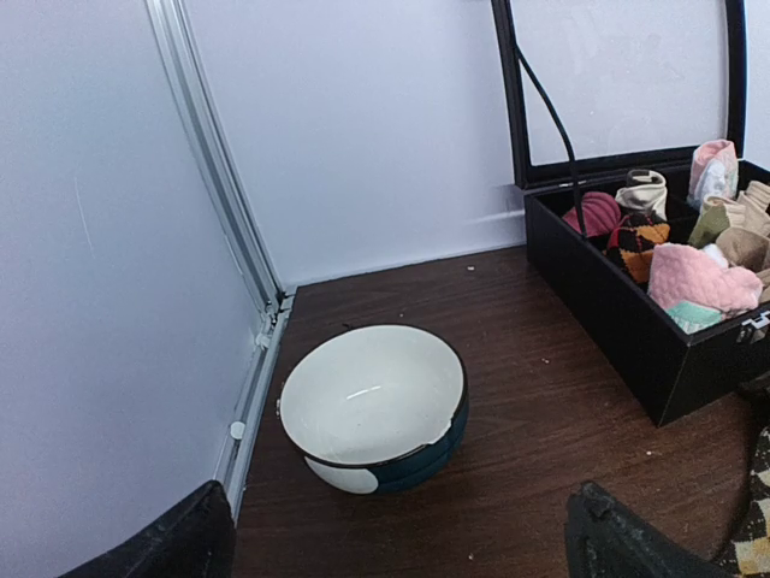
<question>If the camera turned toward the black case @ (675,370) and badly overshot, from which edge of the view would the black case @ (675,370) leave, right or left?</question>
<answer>left</answer>
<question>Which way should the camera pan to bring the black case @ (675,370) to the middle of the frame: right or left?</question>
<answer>right</answer>
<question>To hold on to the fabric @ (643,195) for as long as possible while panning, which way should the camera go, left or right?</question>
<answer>right</answer>
